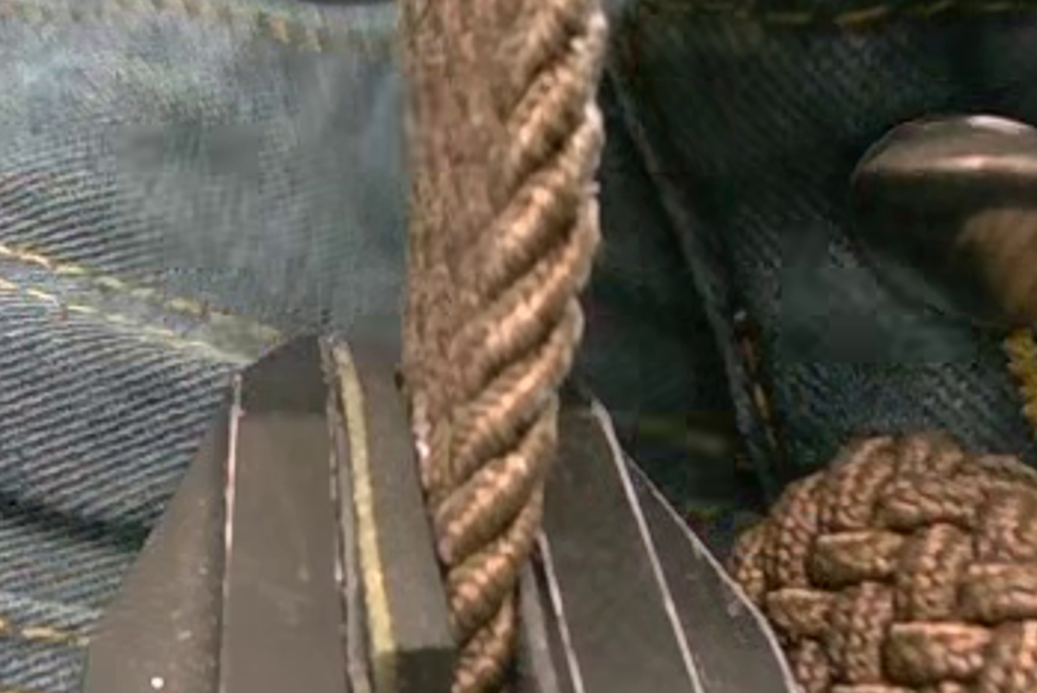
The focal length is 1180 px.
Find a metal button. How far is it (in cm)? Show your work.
Location: (990, 224)
Edge pixels: (993, 117), (993, 325)
Size in the image = 325 − 117 = 208 px
Actual size ≈ 1.5 cm
Distance = focal length × actual size ÷ size in the image = 1180 × 1.5 ÷ 208 = 8.5 cm
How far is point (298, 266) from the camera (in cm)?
11.2
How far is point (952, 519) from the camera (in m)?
0.077
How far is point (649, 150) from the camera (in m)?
0.099
